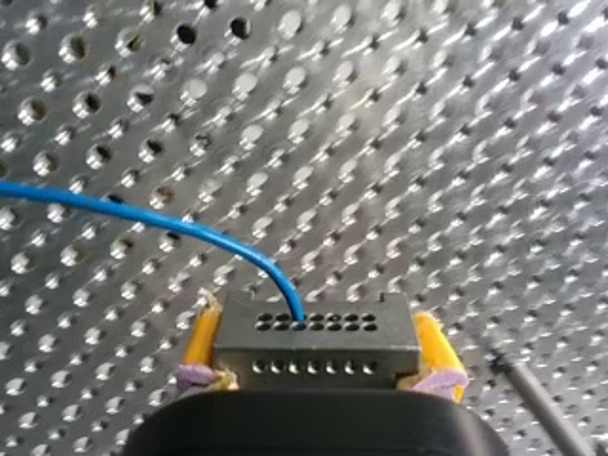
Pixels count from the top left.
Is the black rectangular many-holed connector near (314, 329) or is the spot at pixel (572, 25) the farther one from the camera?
The spot at pixel (572, 25).
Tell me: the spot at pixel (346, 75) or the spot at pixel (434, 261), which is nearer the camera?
The spot at pixel (346, 75).
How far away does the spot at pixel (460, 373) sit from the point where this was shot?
11.4 cm.
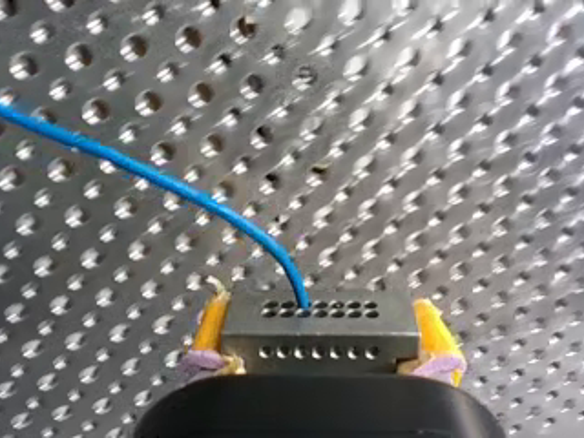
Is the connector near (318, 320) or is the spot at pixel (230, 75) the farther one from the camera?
The spot at pixel (230, 75).
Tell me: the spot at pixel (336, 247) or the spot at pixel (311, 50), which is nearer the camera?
The spot at pixel (311, 50).
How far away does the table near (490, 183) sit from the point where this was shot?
23.9 cm.
